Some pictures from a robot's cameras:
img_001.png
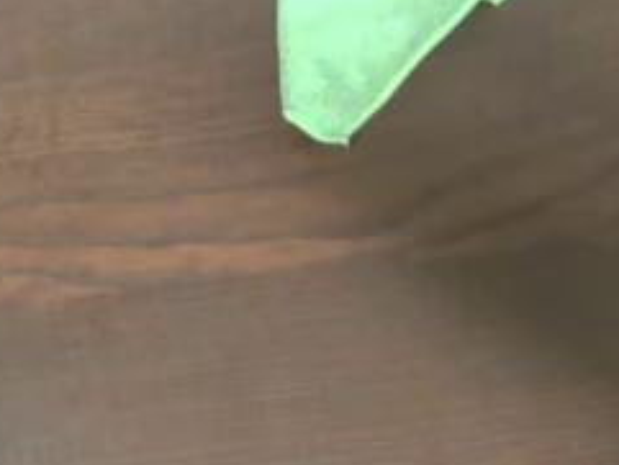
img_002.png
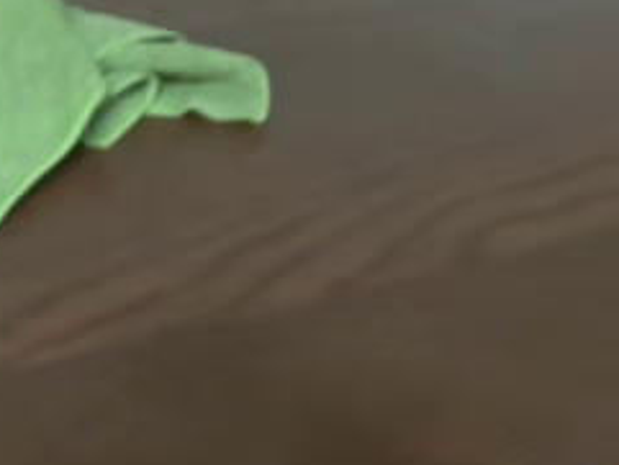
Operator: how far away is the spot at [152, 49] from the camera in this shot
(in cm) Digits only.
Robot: 46.8
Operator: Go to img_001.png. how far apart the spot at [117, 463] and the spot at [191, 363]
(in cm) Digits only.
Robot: 5.7
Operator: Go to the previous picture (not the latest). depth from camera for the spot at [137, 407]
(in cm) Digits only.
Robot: 37.5
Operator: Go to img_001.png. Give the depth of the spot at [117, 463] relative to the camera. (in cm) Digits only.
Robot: 36.5
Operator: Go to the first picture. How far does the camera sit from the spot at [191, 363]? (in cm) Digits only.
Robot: 38.4
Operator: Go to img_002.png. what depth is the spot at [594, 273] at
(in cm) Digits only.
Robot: 40.6
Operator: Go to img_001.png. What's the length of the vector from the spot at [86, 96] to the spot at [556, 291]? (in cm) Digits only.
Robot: 25.3
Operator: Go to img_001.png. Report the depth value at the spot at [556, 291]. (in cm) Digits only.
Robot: 41.1
